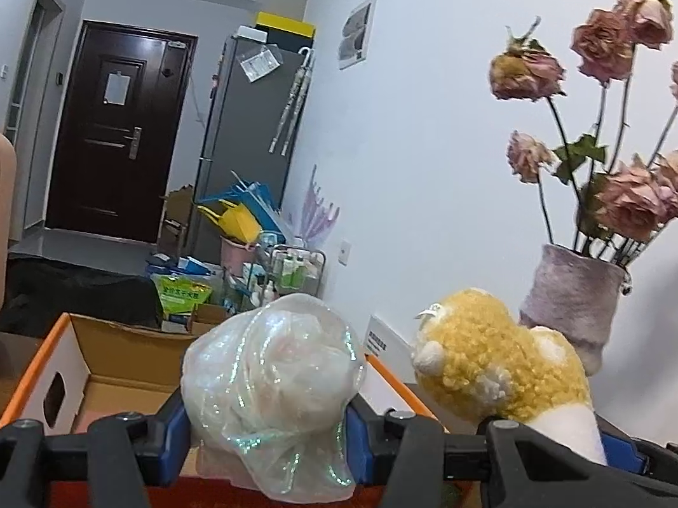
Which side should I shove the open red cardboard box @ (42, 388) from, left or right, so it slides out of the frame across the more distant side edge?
left

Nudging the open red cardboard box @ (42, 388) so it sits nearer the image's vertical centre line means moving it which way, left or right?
right

